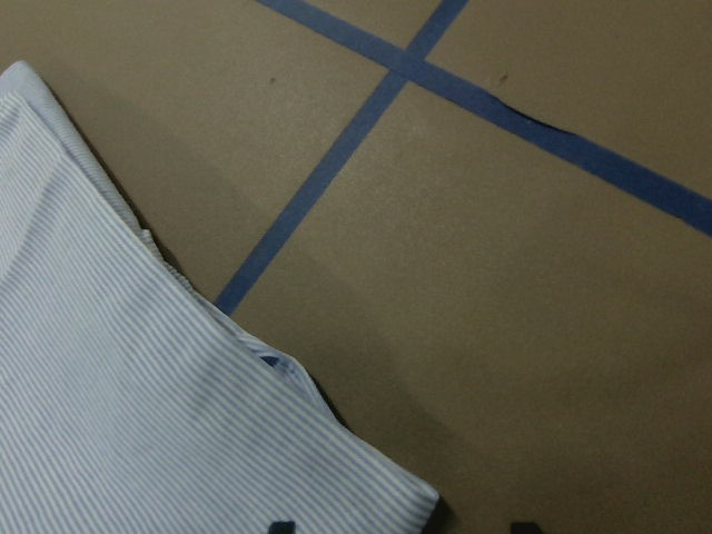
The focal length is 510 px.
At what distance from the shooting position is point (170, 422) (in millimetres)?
196

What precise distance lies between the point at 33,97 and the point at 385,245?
0.209m

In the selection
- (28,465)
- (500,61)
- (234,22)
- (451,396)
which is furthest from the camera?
(234,22)

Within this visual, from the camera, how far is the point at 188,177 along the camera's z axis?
23.3cm

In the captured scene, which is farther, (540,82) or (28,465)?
(28,465)

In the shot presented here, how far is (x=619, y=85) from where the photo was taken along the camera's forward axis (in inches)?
6.88

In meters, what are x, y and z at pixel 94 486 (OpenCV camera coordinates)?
(-0.103, 0.086, 0.200)

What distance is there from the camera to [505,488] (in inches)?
6.06

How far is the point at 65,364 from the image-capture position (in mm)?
218

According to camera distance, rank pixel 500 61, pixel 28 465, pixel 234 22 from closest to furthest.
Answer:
pixel 500 61 → pixel 28 465 → pixel 234 22

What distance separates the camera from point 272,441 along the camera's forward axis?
182mm

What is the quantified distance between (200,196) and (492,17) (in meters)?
0.141

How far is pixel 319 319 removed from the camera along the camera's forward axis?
0.627 ft

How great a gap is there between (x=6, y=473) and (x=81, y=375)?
5.6cm

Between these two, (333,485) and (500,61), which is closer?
(333,485)

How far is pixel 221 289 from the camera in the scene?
20.9 cm

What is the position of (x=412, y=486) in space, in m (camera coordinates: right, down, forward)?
(0.017, 0.070, 0.162)

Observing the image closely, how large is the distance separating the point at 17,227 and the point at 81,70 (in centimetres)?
9.5

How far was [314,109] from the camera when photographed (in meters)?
0.219

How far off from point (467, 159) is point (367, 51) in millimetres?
69

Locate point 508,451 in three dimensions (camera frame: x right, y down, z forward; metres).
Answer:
(0.046, 0.056, 0.156)

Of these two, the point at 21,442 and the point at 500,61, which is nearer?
the point at 500,61
